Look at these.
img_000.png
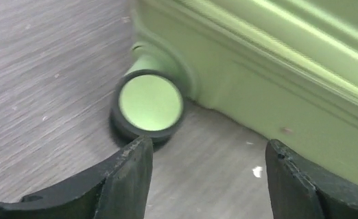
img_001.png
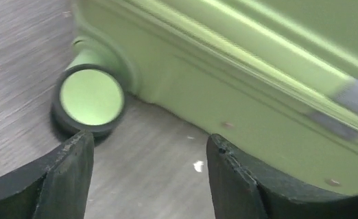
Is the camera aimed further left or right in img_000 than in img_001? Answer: left
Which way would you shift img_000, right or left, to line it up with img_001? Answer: left
